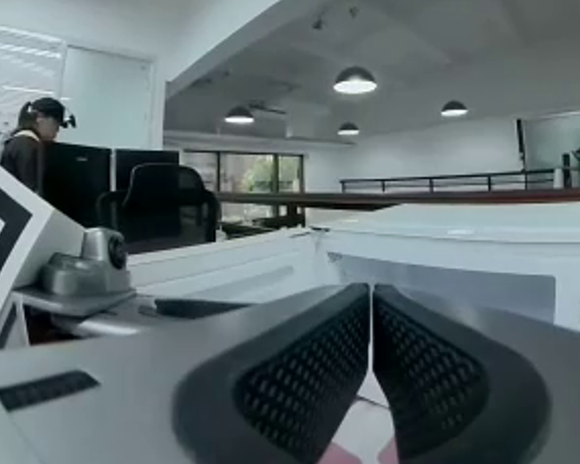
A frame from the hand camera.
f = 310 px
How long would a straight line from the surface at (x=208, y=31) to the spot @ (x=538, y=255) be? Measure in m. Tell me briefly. 2.89 meters
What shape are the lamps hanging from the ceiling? They are dome-shaped, like upside-down bowls.
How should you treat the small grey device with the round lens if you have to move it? I should grip it gently by its body and avoid touching or scratching the lens.
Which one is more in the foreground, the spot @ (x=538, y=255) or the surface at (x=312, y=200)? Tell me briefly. The spot @ (x=538, y=255), I think.
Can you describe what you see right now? I see my dark textured gripper fingers in front of a white container, with a person, an office chair, dark screens or panels, and windows in the bright room beyond.
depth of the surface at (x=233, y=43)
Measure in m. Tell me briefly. Approximately 2.12 meters.
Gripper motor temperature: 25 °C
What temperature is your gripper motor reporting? 25 °C
